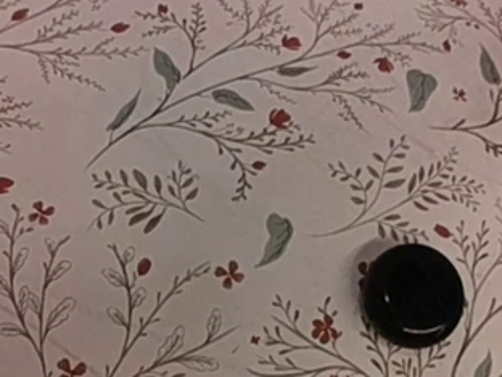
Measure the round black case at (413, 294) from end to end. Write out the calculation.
Real size ≈ 4.8 cm
Opposite edges: (413, 244), (413, 348)
Apparent size = 348 - 244 = 104 px
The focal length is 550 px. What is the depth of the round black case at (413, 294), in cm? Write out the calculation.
Distance = focal length · real size / apparent size = 550 · 4.8 / 104 = 25.4 cm
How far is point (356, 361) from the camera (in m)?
0.244
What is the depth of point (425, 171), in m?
0.285
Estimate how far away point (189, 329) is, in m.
0.236
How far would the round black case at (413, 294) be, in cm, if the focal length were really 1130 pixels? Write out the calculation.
Distance = focal length · real size / apparent size = 1130 · 4.8 / 104 = 52.2 cm
